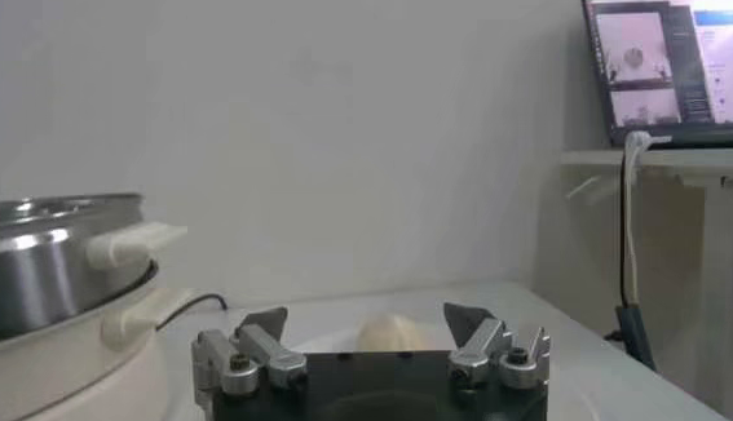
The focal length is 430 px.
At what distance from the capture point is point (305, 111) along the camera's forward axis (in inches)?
27.00

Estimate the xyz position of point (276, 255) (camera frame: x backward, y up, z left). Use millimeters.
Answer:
(-711, -75, 152)

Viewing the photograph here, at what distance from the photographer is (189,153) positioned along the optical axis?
2.202ft

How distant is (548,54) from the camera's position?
28.84 inches

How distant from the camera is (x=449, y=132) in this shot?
724 millimetres

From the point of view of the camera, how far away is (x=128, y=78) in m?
0.65

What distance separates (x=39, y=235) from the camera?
0.28 metres

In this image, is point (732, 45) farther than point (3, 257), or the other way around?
point (732, 45)

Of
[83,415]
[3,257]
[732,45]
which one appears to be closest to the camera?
[3,257]

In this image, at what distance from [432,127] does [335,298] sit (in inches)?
13.10

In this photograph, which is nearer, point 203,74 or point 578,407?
point 578,407

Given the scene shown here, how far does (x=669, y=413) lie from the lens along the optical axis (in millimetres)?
379

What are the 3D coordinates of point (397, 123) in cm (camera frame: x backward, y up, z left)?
(-70.9, 14.3, -5.1)

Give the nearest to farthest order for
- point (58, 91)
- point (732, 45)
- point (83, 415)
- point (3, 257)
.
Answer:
point (3, 257) < point (83, 415) < point (58, 91) < point (732, 45)

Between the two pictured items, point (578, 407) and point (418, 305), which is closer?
point (578, 407)

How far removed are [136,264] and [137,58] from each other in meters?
0.42

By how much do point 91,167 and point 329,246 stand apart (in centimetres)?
39.6

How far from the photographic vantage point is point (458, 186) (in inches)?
29.12

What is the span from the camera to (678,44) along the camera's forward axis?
705 mm

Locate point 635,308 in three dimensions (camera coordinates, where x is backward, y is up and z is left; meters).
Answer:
(-0.530, -0.122, -0.334)

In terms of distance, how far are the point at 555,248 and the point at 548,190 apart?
0.11m

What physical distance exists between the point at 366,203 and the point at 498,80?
302 millimetres

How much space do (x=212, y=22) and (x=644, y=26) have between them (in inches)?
27.12
